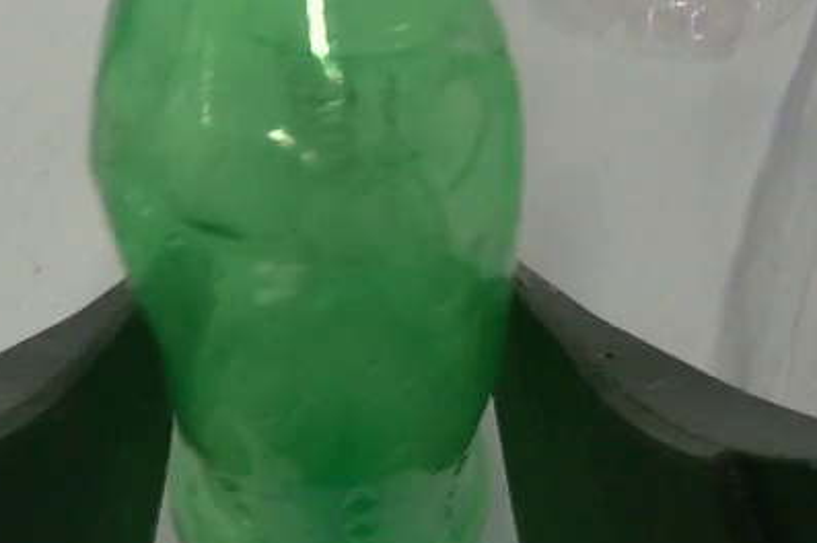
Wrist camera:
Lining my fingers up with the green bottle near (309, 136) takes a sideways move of 0.2 cm left.
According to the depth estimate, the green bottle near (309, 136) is 9.5 cm from the camera.
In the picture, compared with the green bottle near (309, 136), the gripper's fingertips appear lower.
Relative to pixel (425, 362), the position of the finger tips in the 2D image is higher.
